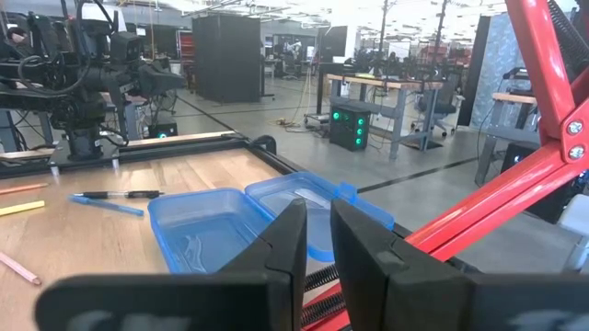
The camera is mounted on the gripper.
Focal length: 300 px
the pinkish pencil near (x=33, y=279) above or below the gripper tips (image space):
below
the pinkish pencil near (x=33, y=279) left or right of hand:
left
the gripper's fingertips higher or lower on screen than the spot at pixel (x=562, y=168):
lower
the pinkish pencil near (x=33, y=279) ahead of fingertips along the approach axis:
0.170 m
